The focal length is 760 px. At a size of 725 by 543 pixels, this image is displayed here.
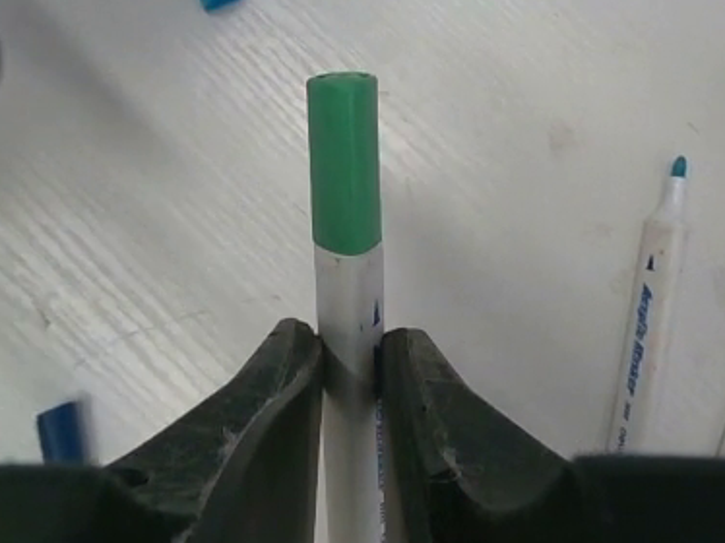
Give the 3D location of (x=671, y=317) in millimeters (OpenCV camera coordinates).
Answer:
(92, 13, 225)

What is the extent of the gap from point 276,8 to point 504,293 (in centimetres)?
11.1

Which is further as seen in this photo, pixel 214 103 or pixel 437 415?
pixel 214 103

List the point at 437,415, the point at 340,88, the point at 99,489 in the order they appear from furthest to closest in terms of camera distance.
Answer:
the point at 340,88, the point at 437,415, the point at 99,489

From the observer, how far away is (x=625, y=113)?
0.748 feet

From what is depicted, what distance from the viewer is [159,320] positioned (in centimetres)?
23.8

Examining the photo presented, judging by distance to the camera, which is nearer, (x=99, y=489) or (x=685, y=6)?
(x=99, y=489)

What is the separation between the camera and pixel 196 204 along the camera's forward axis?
235 millimetres

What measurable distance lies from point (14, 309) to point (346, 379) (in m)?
0.145

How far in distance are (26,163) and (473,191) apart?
0.139 m

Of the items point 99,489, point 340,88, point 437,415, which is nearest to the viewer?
point 99,489

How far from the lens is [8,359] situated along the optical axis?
24.0 centimetres

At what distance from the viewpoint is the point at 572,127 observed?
229 mm

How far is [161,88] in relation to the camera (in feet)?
0.762

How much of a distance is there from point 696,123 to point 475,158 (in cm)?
6.8

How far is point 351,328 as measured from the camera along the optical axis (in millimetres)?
138

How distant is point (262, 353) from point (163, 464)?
4.4 centimetres

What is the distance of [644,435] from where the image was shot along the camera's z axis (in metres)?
0.227

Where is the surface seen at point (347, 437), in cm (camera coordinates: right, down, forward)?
(-0.3, 3.2, 14.7)

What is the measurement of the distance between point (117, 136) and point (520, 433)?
183 mm

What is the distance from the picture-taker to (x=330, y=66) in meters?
0.230

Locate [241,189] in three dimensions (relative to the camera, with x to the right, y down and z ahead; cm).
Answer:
(-3.7, -2.5, 23.4)
